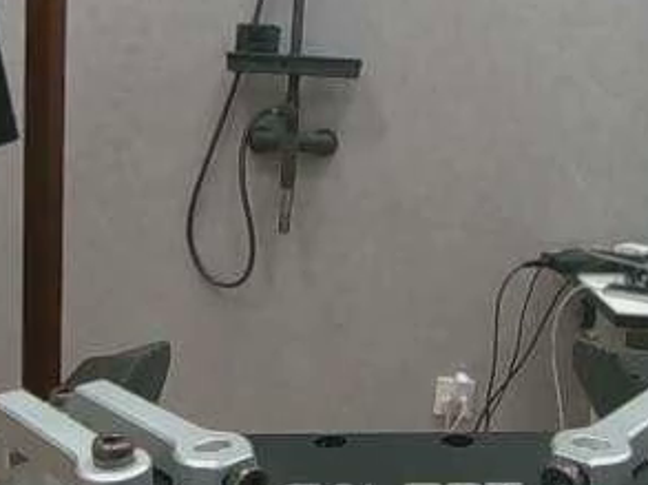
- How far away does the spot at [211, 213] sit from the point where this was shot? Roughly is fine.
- 6 feet.
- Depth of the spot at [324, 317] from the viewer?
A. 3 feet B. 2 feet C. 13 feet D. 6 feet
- D.
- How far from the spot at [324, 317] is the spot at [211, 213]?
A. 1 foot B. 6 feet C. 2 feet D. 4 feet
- A.
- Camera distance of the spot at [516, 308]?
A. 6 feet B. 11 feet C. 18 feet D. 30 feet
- A.
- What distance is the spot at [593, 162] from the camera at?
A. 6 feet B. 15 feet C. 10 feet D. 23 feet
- A.
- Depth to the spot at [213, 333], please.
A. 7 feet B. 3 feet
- A.
